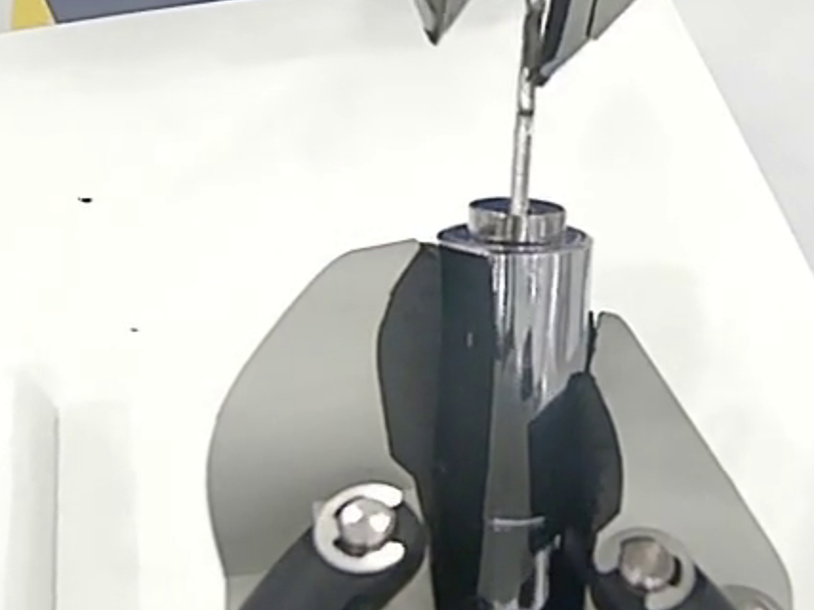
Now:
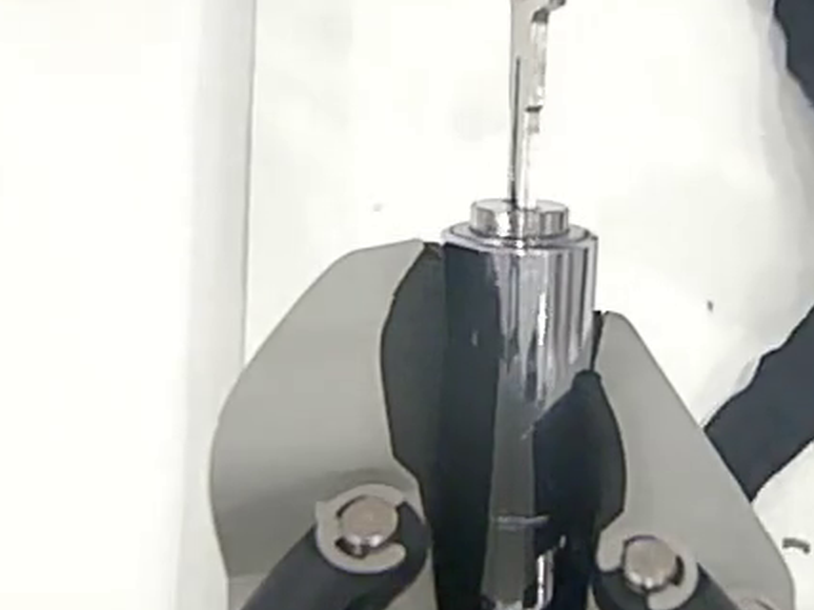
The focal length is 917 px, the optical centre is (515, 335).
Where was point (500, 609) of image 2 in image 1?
moved
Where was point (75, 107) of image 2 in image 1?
out of view
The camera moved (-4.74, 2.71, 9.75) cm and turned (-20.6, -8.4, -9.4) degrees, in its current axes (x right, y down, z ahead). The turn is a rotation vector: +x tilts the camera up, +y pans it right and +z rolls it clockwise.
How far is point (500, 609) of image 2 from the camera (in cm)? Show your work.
In image 1: it moved, so can't triangulate
Estimated depth ≈ 11.2 cm
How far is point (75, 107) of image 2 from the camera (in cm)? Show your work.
In image 1: out of view, so can't triangulate
Estimated depth ≈ 27.5 cm
